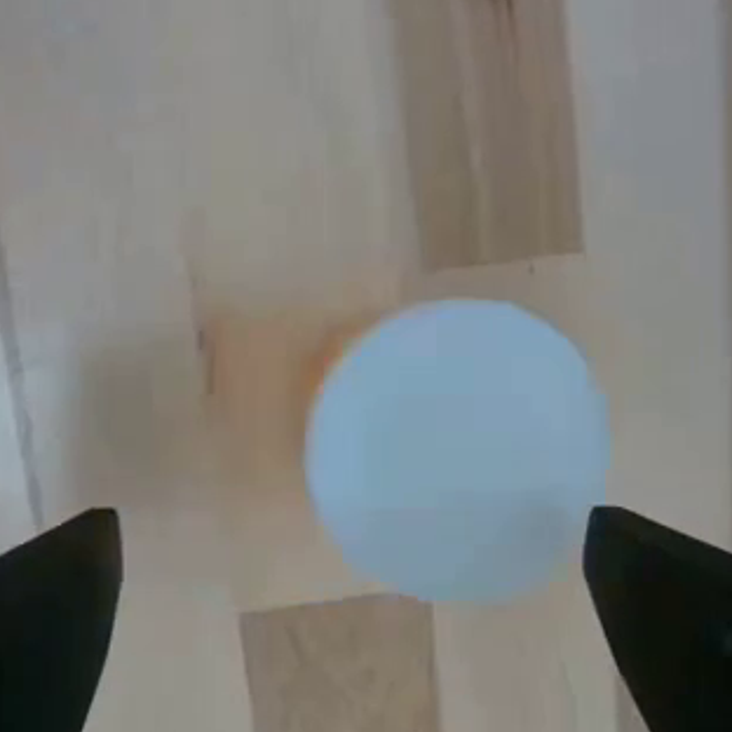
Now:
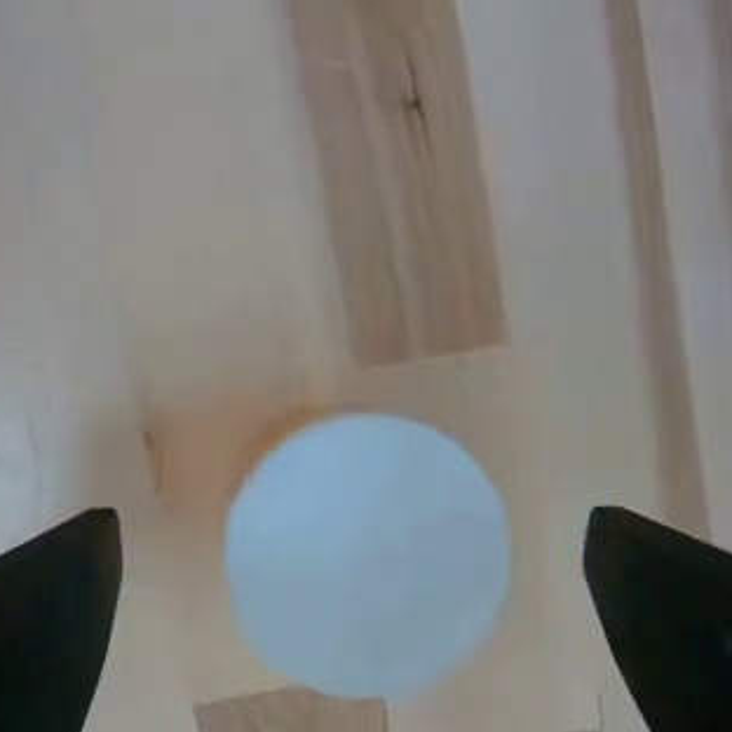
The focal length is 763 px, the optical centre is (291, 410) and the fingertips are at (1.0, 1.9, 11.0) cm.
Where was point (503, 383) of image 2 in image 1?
[575, 293]
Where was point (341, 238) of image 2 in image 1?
[414, 131]
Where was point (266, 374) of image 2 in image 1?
[327, 274]
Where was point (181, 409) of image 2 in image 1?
[238, 307]
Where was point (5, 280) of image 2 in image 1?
[55, 163]
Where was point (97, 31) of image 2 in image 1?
out of view
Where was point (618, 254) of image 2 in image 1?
[707, 161]
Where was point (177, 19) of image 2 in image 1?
out of view
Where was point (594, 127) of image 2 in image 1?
[694, 19]
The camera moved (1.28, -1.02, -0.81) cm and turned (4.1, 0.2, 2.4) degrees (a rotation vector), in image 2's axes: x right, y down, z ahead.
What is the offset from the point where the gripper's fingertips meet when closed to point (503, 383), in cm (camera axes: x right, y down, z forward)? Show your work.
Match in image 1: (575, 293)
Lens distortion: small
Corrected for the turn = (575, 293) rotated by (-4.1, -0.2, -2.4) degrees = (566, 337)
Parallax in x = 566 - 503 = 63 px
Pixels from centre = 566 - 291 = 275 px
Depth = (focal length × move right - pixels from centre × move ahead) / parallax = (763 × 1.28 - 275 × (-0.81)) / 63 = (976.64 - (-222.75)) / 63 = 1199.39 / 63 = 19.0 cm
Right of the camera = (x - centre x) × depth / focal length = (503 - 291) × 19.0 / 763 = 5.3 cm
Down from the camera = (y - centre y) × depth / focal length = (383 - 410) × 19.0 / 763 = -0.7 cm
From the fingertips = (right, down, depth) - fingertips = (5.3, -0.7, 19.0) - (1.0, 1.9, 11.0) = (4.3, -2.6, 8.0) cm
Is that point where the fingertips would close? no
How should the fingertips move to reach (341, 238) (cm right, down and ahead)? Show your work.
Match in image 1: (414, 131)
Lens distortion: small
Corrected for the turn = (414, 131) rotated by (-4.1, -0.2, -2.4) degrees = (398, 187)
Parallax in x = 398 - 341 = 57 px
Pixels from centre = 398 - 291 = 107 px
Depth = (focal length × move right - pixels from centre × move ahead) / parallax = (763 × 1.28 - 107 × (-0.81)) / 57 = (976.64 - (-86.67)) / 57 = 1063.31 / 57 = 18.7 cm
Right of the camera = (x - centre x) × depth / focal length = (341 - 291) × 18.7 / 763 = 1.2 cm
Down from the camera = (y - centre y) × depth / focal length = (238 - 410) × 18.7 / 763 = -4.2 cm
From the fingertips = (right, down, depth) - fingertips = (1.2, -4.2, 18.7) - (1.0, 1.9, 11.0) = (0.2, -6.1, 7.7) cm
Is that point where the fingertips would close? no
